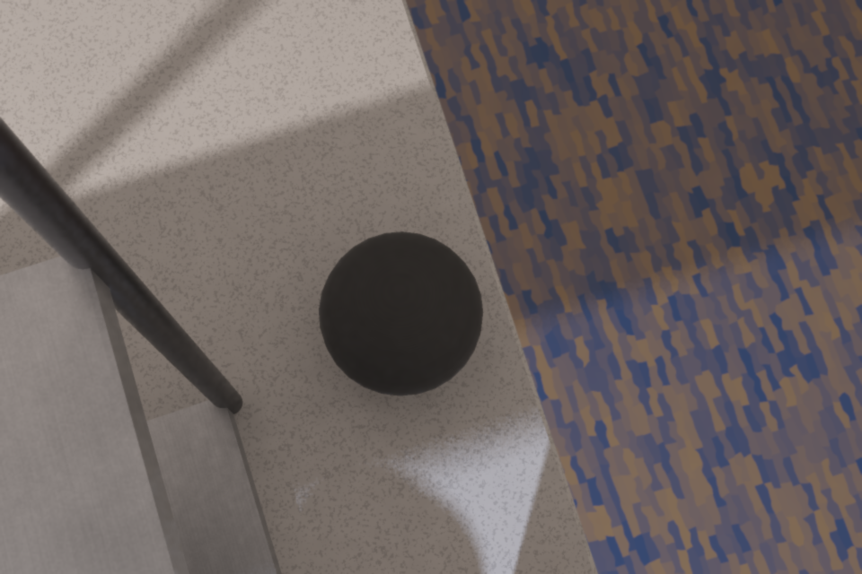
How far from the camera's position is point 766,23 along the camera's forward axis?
1.506m

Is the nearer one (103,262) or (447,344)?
(103,262)

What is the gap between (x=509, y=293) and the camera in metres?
1.400

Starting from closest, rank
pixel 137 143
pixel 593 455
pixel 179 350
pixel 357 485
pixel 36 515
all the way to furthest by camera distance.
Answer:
pixel 36 515, pixel 179 350, pixel 357 485, pixel 137 143, pixel 593 455

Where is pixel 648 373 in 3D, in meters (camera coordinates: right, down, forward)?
(0.267, 0.106, 1.372)

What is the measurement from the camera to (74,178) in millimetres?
508

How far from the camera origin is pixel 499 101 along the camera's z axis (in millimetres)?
1473

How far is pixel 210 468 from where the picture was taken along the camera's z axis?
455 millimetres

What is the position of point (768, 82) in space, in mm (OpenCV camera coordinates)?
(446, -270, 1482)

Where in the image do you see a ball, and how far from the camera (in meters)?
(400, 313), 0.423 meters

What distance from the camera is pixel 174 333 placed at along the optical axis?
35.2cm

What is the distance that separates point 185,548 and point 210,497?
22 millimetres

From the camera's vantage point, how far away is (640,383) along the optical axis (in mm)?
1369

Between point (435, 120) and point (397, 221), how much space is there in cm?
5.3

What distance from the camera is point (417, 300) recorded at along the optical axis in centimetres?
42.4

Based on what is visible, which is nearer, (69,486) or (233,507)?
(69,486)

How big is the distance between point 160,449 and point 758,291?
108.0 cm

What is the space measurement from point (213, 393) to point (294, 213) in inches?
4.17
